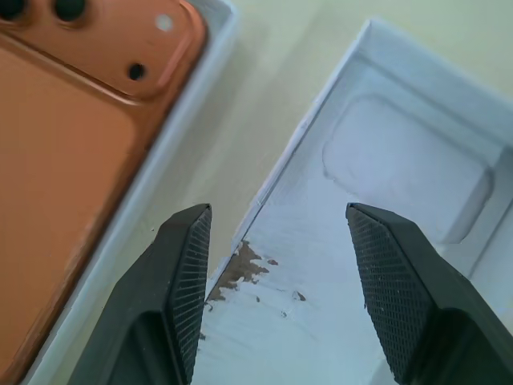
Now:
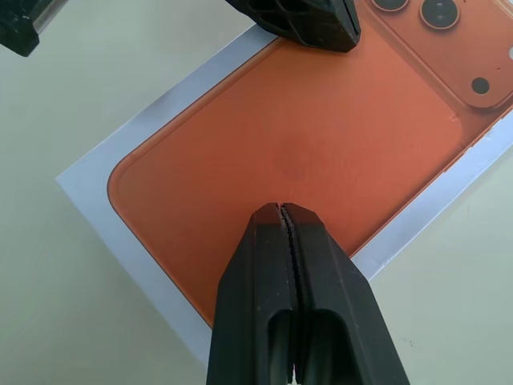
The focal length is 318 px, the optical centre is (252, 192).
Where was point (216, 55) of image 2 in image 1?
out of view
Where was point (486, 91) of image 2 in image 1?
[146, 73]
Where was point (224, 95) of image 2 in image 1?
out of view
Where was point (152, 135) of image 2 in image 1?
out of view
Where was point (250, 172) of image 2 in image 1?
out of view
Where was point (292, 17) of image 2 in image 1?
out of view
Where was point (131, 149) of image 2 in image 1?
out of view
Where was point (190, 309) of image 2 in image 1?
out of view
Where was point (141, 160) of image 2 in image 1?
out of view
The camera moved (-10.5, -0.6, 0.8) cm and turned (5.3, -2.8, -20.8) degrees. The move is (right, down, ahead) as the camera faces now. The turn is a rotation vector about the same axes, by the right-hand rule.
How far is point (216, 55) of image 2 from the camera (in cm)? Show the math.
In image 1: out of view, so can't triangulate
Depth by eye ≈ 11.4 cm
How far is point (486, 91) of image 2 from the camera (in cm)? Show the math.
In image 1: (146, 73)
Lens distortion: small
With the camera's turn undone = (146, 73) rotated by (-5.3, 2.8, 20.8) degrees = (207, 81)
Disparity in x = 207 - 486 = -279 px
Pixels from centre = 207 - 252 = -45 px
Depth = (focal length · move right - pixels from centre · move ahead) / disparity = (318 · (-10.5) - (-45) · 0.8) / (-279) = (-3339 - (-36)) / (-279) = -3303 / (-279) = 11.8 cm
